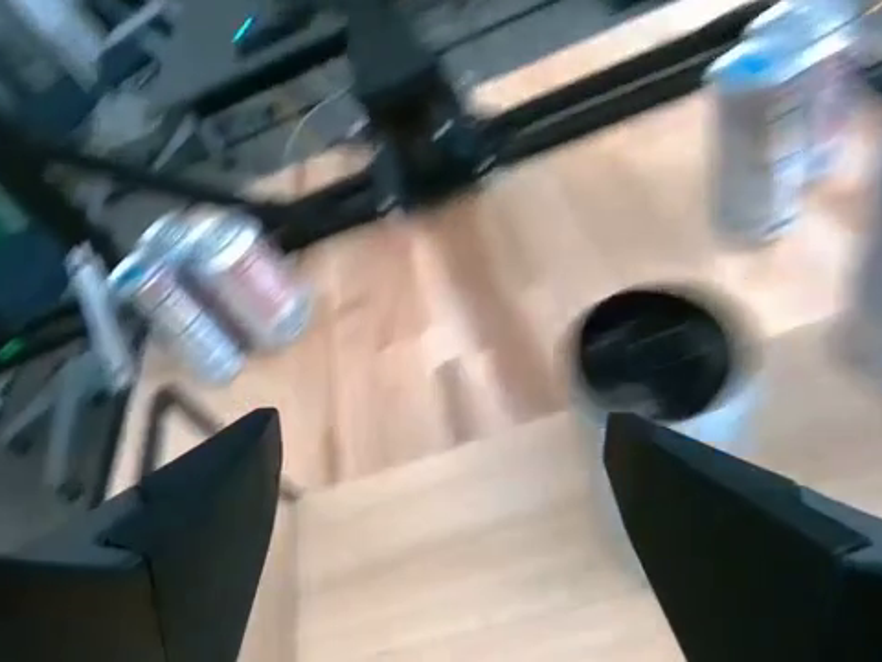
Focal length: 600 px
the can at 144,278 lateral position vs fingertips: Left: 0.221 m.
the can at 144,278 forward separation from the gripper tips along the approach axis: 0.368 m.
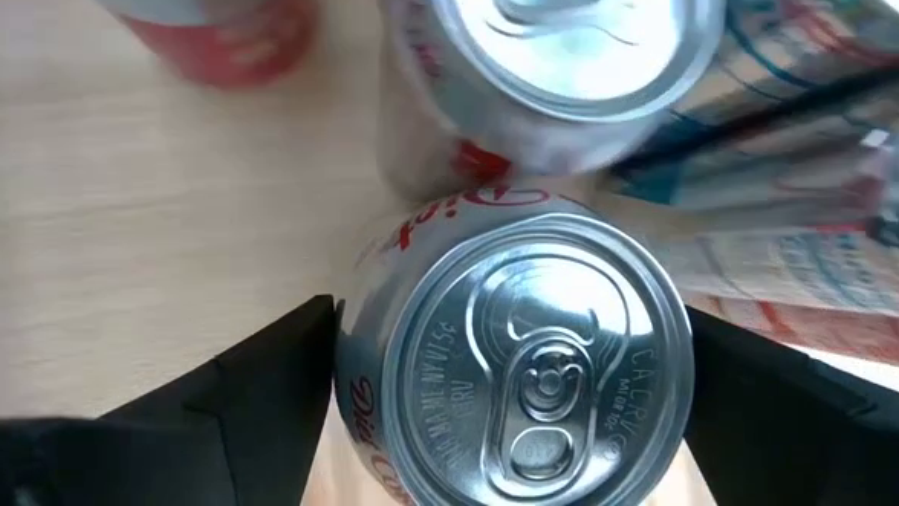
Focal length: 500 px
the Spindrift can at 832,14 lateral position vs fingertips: Right: 0.058 m.
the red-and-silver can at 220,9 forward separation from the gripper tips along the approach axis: 0.044 m.
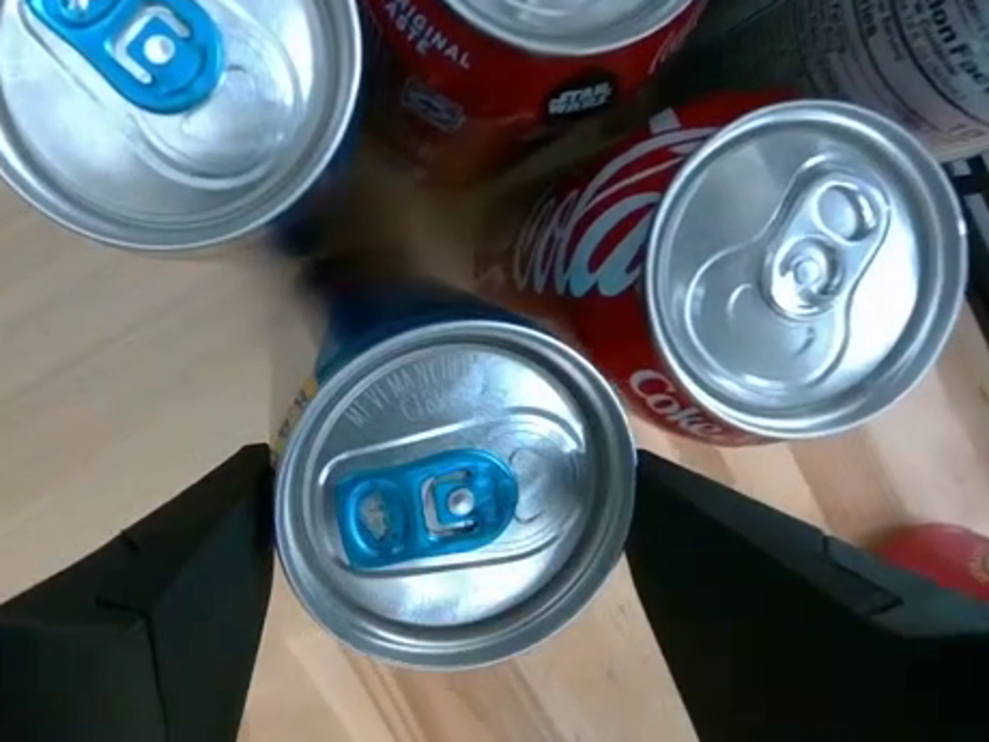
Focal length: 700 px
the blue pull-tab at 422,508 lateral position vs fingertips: Left: 0.007 m.
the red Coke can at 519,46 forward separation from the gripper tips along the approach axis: 0.018 m.
